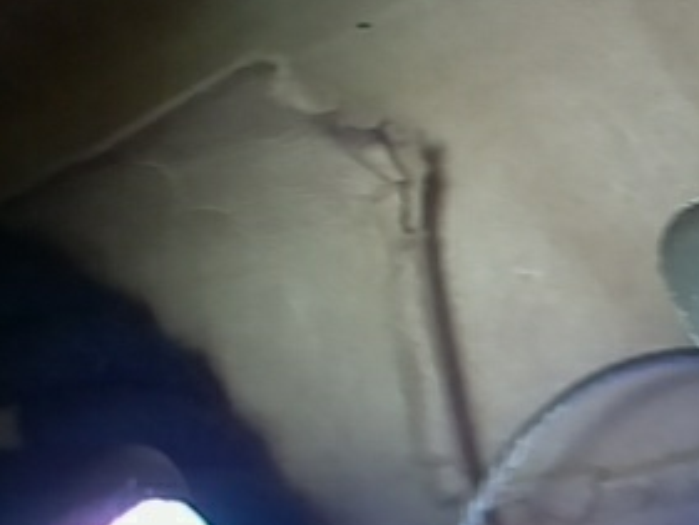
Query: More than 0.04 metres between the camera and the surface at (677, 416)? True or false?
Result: True.
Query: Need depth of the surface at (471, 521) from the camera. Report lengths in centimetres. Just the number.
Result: 9.0
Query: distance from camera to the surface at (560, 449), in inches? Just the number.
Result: 3.5
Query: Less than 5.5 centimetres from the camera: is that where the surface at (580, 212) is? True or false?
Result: False.
